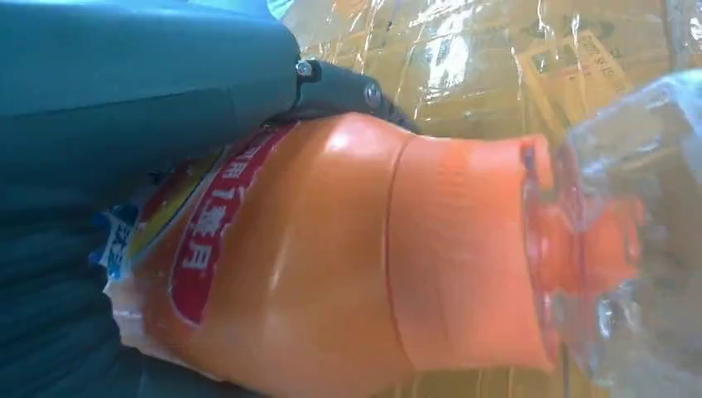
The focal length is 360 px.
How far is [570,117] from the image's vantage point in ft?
0.470

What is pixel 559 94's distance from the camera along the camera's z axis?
153mm

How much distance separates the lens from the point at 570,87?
0.503 feet

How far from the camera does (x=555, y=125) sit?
0.144 m

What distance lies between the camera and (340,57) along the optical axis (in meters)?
0.261
